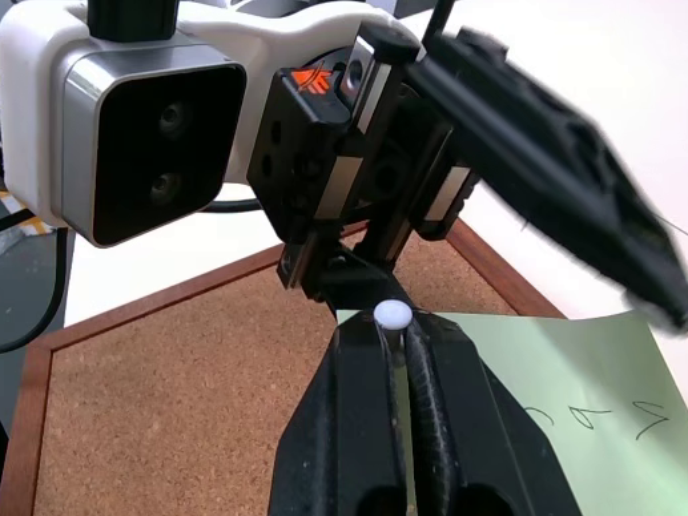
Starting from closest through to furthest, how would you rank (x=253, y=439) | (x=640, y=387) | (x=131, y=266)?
(x=640, y=387)
(x=253, y=439)
(x=131, y=266)

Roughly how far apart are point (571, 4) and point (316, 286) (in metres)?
0.694

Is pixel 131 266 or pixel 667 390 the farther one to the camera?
pixel 131 266

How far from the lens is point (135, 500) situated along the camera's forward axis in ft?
0.742

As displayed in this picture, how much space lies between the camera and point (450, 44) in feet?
0.381

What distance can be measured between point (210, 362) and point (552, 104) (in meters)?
0.234

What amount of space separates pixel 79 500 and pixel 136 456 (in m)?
0.030

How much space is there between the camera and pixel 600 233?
0.084 metres

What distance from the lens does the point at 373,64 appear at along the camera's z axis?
0.367 feet

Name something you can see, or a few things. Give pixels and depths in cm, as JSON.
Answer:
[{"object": "pale green note", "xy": [586, 452], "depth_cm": 10.6}, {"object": "whitish pushpin", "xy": [391, 317], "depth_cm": 9.3}]

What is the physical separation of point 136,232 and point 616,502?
117 millimetres

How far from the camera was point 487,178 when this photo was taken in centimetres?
10.6

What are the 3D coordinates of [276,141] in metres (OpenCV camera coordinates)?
(-0.017, -0.029, 0.133)

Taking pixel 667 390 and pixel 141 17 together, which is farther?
pixel 667 390

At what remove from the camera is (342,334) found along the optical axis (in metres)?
0.084

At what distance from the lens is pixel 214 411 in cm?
25.6

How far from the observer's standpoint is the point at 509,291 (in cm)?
28.3

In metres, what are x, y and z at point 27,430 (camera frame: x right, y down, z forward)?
(-0.170, 0.093, 0.271)
